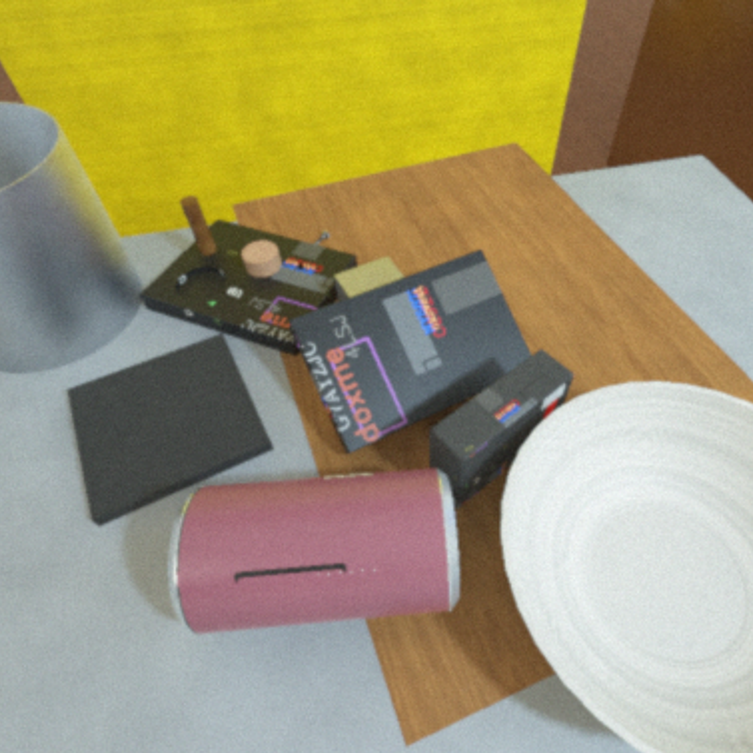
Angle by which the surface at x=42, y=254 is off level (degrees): 90°
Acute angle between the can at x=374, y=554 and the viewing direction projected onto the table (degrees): 87°
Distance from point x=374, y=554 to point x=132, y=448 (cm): 18.1 centimeters
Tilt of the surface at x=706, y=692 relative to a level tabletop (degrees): 33°
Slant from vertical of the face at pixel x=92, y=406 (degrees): 90°
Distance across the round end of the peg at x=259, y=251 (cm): 2.6 centimeters
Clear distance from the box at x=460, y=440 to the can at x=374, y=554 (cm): 0.5 centimeters
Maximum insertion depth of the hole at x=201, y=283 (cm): 0.5 centimeters
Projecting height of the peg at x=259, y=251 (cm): 1.3 centimeters
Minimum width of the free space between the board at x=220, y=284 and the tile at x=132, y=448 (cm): 0.5 centimeters
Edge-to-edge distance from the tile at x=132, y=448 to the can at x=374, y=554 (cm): 3.6 centimeters
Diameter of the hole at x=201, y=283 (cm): 3.6 centimeters
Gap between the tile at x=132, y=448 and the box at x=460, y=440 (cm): 9.7 centimeters
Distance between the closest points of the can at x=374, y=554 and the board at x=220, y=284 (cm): 11.8 centimeters
